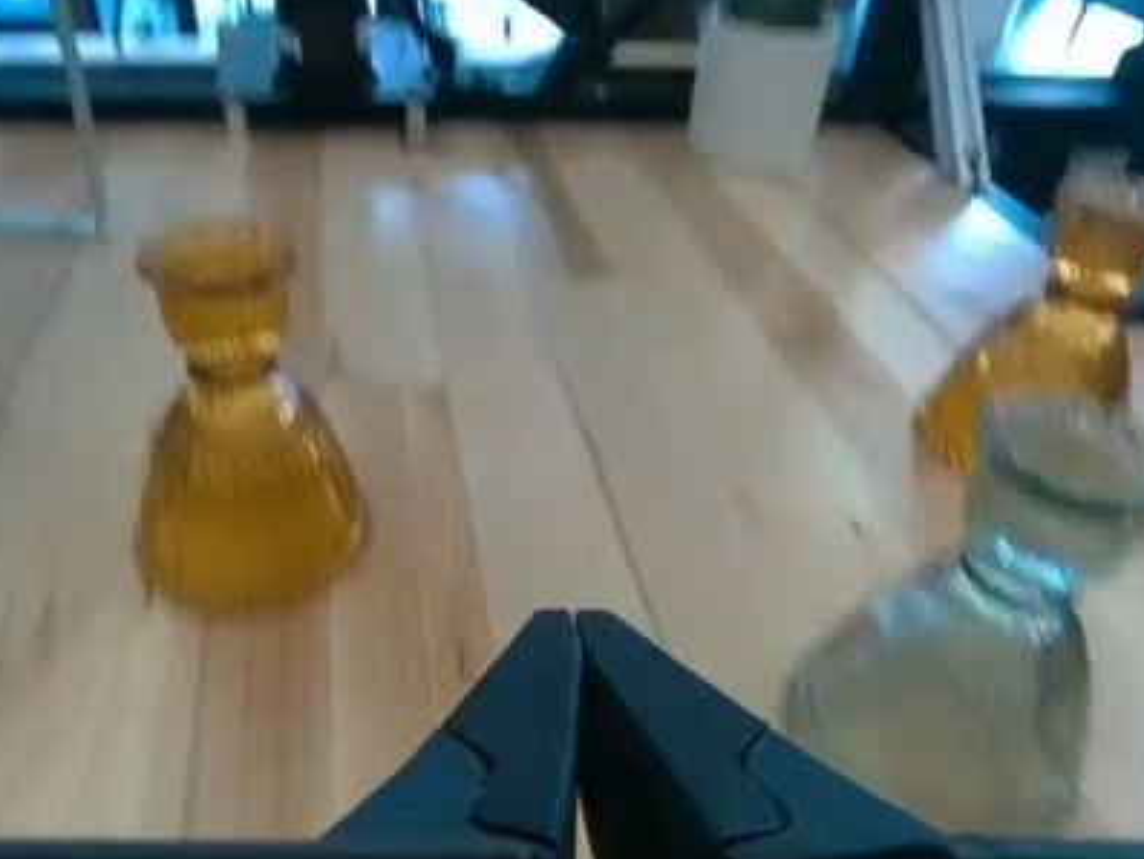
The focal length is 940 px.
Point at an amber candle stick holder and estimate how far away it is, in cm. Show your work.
Position in the image: (252, 511)
Endpoints: (250, 223), (250, 606)
Size in pixels = 606 - 223 = 383 px
Actual size ≈ 10.5 cm
Distance = focal length × actual size / size in pixels = 940 × 10.5 / 383 = 25.8 cm
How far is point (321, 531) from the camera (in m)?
0.27
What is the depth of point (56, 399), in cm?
34.4
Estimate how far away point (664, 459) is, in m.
0.33
